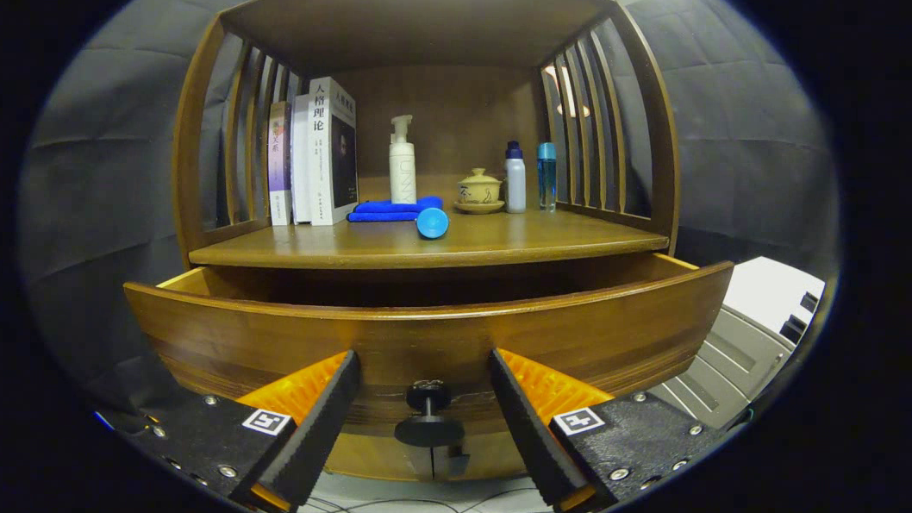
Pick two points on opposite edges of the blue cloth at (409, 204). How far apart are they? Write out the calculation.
Actual span ~ 15.1 cm
Edges: (354, 210), (442, 202)
Apparent span = sqrt((442 - 354)**2 + (210 - 202)**2) = 88 px
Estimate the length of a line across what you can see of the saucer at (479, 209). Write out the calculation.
Actual span ~ 7.9 cm
Edges: (455, 207), (502, 207)
Apparent span = 502 - 455 = 47 px
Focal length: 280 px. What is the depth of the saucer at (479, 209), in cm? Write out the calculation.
Distance = focal length * actual span / apparent span = 280 * 7.9 / 47 = 47.1 cm
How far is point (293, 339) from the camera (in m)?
0.142
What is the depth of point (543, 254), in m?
0.232
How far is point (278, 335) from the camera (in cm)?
14.2
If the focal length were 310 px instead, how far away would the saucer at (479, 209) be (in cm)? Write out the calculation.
Distance = focal length * actual span / apparent span = 310 * 7.9 / 47 = 52.1 cm
